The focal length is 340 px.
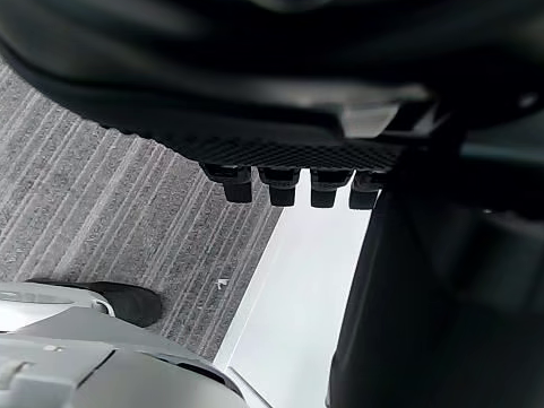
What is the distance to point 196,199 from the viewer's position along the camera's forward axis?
1.993 ft

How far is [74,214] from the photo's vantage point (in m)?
0.55

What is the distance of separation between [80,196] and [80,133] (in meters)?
0.10

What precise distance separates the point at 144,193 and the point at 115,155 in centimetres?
7.2

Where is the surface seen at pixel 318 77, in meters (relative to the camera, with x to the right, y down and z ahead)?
(0.006, -0.016, 0.045)

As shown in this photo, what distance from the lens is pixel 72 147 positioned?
567mm

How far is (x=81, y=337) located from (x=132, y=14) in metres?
0.25

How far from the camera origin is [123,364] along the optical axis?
67mm

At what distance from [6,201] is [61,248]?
0.10 meters

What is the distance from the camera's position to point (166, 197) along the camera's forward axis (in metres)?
0.59

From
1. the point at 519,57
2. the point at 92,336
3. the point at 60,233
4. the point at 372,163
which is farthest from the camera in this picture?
the point at 60,233

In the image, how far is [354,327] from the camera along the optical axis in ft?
0.20

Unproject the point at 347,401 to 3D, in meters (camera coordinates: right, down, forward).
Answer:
(0.014, 0.037, 0.059)

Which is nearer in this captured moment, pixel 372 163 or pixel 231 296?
pixel 372 163

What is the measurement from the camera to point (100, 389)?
0.06m

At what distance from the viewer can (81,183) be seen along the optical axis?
56.0cm

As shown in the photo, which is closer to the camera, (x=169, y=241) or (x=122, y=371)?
(x=122, y=371)

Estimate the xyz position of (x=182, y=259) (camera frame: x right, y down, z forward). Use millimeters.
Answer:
(-150, 95, 583)

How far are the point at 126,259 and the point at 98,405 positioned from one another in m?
0.55

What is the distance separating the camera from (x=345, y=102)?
4.7cm

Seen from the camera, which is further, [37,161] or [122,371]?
[37,161]

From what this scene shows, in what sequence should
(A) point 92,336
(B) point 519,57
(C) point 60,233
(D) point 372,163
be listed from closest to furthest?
1. (B) point 519,57
2. (D) point 372,163
3. (A) point 92,336
4. (C) point 60,233

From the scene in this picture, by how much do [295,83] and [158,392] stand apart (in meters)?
0.06
